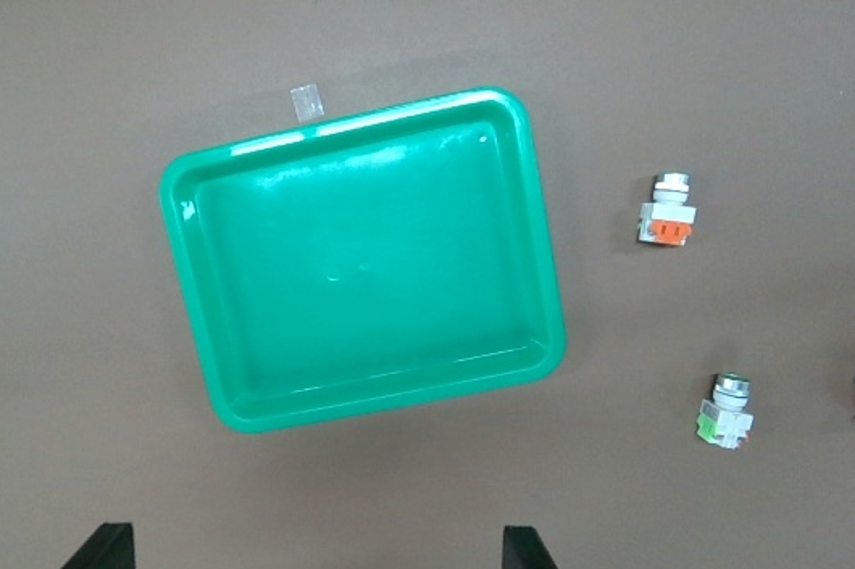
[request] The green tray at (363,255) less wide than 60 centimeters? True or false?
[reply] True.
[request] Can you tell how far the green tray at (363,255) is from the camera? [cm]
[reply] 57.6 centimeters.
